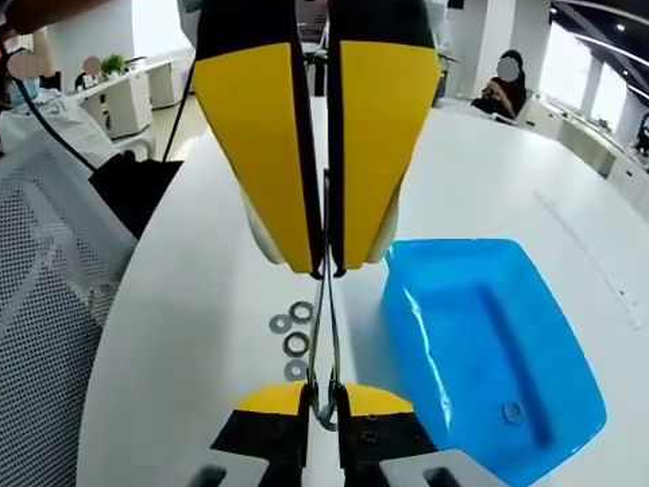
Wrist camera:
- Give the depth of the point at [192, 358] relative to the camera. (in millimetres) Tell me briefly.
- 168 millimetres, roughly.
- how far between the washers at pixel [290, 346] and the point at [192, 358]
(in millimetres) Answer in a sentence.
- The distance is about 69 millimetres.
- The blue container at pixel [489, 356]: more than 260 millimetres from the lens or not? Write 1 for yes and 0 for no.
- 0
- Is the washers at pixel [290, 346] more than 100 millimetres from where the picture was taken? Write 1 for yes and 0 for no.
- 1
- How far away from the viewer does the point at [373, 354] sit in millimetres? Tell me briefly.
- Looks like 181 millimetres.
